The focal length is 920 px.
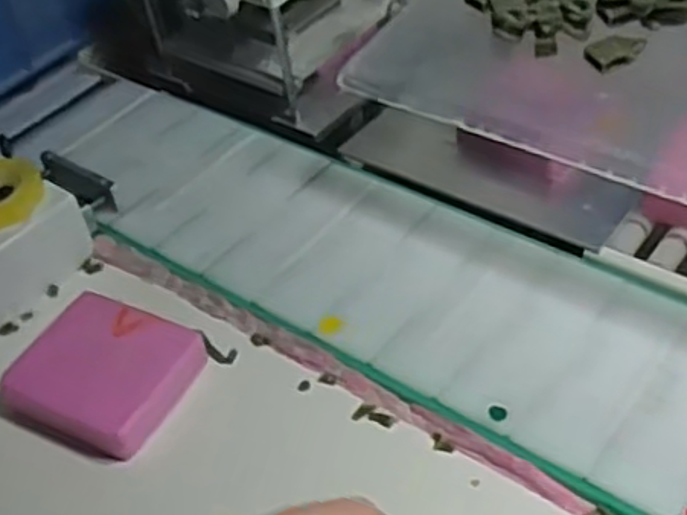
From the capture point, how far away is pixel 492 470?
0.397m

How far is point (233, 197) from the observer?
1.775 feet

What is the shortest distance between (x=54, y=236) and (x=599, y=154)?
0.978ft

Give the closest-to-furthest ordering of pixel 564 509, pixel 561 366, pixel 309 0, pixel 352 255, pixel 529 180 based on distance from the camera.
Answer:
pixel 564 509 < pixel 561 366 < pixel 352 255 < pixel 529 180 < pixel 309 0

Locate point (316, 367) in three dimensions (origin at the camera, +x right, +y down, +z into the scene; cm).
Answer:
(-1.3, 5.4, 44.9)

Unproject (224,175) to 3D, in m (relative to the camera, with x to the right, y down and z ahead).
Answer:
(-0.071, -0.049, 0.557)

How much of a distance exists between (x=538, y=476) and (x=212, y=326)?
185 millimetres

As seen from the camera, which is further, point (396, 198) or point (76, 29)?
point (76, 29)

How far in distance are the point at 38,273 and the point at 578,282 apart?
28.7 cm

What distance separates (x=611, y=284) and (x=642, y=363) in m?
0.052

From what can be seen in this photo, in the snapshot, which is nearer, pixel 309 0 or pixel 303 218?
pixel 303 218

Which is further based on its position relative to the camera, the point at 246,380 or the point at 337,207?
the point at 337,207

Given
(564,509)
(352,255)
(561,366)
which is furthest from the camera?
(352,255)

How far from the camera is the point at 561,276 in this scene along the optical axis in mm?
463

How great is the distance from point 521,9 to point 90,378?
0.275 m

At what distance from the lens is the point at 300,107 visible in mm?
599

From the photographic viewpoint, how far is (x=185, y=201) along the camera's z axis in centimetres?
54.5

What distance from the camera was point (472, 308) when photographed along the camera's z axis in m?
0.453

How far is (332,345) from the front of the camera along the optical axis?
17.90 inches

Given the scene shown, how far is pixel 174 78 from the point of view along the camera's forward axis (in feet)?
2.196

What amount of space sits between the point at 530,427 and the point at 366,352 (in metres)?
0.090

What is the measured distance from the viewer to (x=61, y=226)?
508 millimetres

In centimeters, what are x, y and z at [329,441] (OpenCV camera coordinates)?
(-0.6, 8.4, 42.2)
